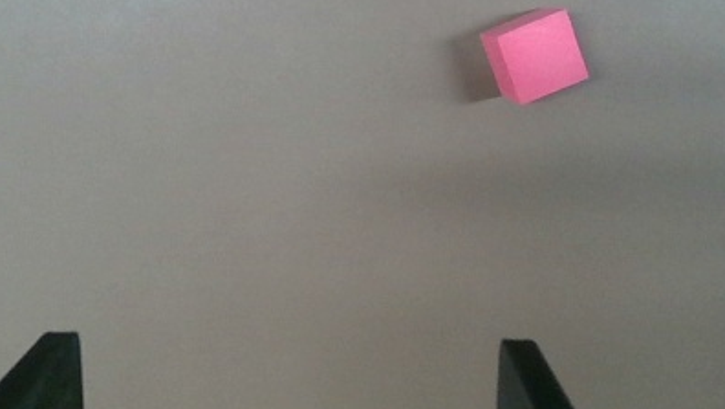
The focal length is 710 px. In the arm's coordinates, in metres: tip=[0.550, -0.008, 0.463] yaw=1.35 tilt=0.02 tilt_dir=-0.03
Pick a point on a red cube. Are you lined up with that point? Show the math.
Red cube: pixel (535, 55)
Spot straight below the gripper: (322, 124)
Gap right in the picture ≈ 0.171 m
Gap up in the picture ≈ 0.059 m
Picture right, in the arm's axes = (cos(yaw), sin(yaw)) = (cos(1.35), sin(1.35)) = (0.219, 0.976)
Picture up, in the arm's axes = (-sin(yaw), cos(yaw)) = (-0.976, 0.219)
Move = gap right × picture right + gap up × picture up = 0.171 × (0.219, 0.976) + 0.059 × (-0.976, 0.219) = (-0.020, 0.180) m
Goal = tip + move = (0.550, -0.008) + (-0.020, 0.180) = (0.530, 0.172) m
Distance to move = √((-0.020)² + 0.180²) = 0.181 m
Lined up (within 0.02 m)? 0.181 ≥ 0.02, so no
